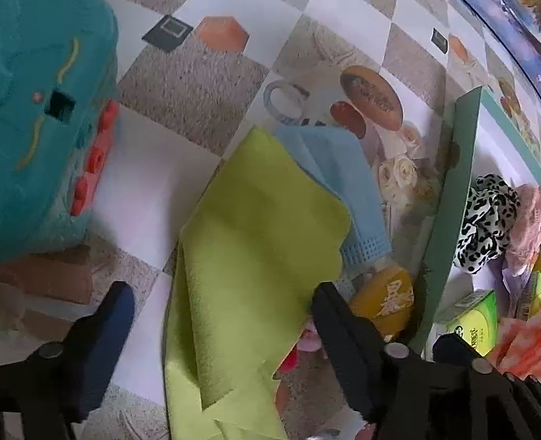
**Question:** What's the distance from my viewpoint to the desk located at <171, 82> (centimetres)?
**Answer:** Roughly 15.0 cm.

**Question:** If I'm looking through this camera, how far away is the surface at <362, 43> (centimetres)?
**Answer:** About 19.9 cm from the camera.

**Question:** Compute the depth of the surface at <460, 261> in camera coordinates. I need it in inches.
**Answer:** I'd estimate 7.6 in.

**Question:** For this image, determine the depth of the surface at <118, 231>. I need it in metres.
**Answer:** Approximately 0.135 m.

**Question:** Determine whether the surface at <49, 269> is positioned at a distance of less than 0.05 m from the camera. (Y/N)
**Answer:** N

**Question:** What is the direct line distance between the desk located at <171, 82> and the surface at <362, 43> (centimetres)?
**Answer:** approx 14.1 cm

